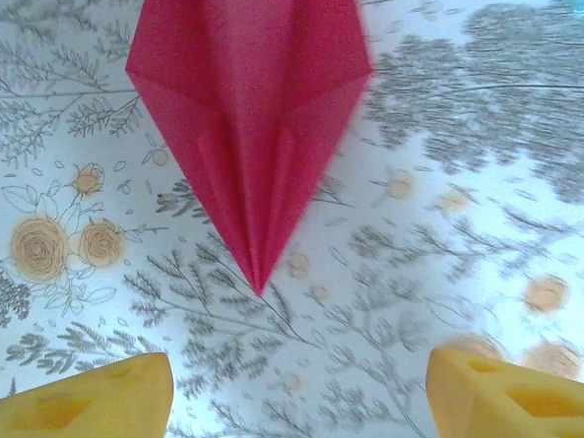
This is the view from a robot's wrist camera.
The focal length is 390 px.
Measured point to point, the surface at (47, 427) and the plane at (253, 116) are 15.5cm apart.
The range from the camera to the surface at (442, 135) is 19.8cm.
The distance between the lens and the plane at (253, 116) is 19.3cm.
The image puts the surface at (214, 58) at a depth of 19.2cm.
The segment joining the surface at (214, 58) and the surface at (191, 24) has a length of 2.0cm.
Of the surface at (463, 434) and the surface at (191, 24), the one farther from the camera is the surface at (191, 24).
